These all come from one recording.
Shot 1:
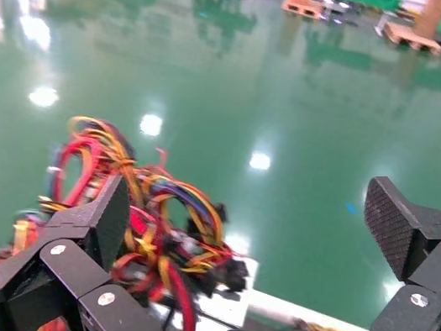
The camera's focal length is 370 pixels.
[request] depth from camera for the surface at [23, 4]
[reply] Around 365 cm.
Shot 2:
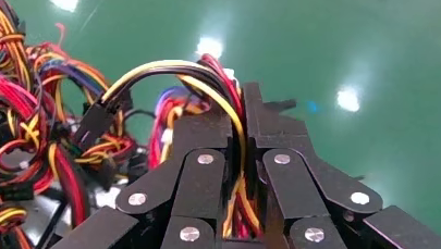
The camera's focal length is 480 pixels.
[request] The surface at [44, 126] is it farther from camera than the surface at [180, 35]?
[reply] No.
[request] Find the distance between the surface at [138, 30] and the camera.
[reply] Around 230 cm.
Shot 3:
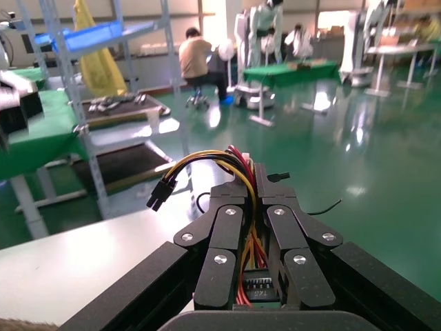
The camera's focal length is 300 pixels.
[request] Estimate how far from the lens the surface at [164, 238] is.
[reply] Around 88 cm.
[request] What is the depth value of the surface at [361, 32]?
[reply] Around 503 cm.
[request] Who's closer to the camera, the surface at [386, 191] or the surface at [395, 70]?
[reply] The surface at [386, 191].
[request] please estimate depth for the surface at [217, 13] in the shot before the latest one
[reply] Around 263 cm.
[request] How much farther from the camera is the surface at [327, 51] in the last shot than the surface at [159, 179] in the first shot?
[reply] 572 cm.
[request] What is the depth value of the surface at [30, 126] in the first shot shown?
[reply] Around 211 cm.
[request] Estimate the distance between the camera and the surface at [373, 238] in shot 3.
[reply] Around 178 cm.
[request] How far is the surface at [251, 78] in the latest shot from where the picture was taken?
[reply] Around 376 cm.
